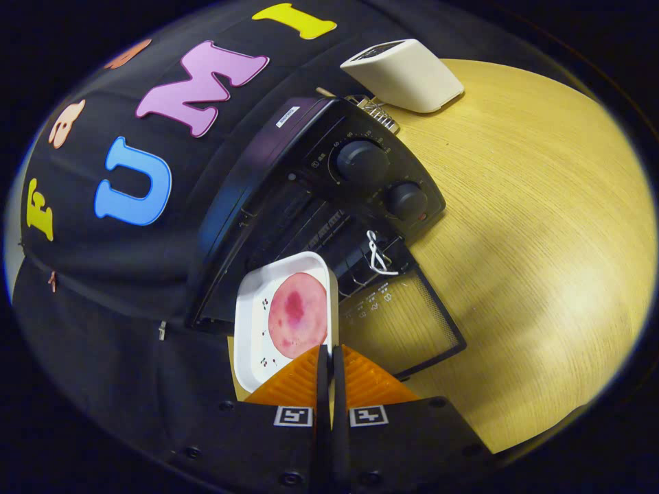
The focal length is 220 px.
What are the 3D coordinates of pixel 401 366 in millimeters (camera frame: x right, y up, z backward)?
(85, -164, -223)

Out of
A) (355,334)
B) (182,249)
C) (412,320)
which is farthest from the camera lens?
(182,249)

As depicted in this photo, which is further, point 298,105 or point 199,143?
point 199,143

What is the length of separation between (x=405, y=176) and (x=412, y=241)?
12.4 cm

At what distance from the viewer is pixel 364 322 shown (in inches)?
11.18

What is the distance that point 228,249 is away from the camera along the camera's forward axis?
7.15 inches

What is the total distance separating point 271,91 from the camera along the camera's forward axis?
1.645 feet

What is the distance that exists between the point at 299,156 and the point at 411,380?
0.924 ft

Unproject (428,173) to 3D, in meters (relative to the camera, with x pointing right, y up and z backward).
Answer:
(0.090, 0.078, -0.183)

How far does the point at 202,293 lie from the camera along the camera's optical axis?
0.214 m

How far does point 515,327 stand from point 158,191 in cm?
92.6

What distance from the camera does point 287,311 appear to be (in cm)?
19.8

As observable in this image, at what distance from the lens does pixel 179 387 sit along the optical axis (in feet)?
1.821

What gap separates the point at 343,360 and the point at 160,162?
79.1cm

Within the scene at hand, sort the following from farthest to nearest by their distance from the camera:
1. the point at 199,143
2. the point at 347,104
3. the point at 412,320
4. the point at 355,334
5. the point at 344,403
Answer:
the point at 199,143, the point at 355,334, the point at 412,320, the point at 347,104, the point at 344,403

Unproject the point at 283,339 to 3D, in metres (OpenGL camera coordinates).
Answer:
(-0.042, -0.096, -0.187)

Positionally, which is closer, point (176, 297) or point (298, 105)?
point (298, 105)

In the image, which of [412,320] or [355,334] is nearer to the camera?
[412,320]

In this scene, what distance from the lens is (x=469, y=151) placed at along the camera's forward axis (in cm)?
23.9

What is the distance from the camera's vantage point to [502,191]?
0.195m

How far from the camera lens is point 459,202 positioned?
237mm

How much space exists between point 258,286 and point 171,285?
31.77 inches

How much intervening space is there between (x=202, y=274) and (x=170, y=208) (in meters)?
0.642
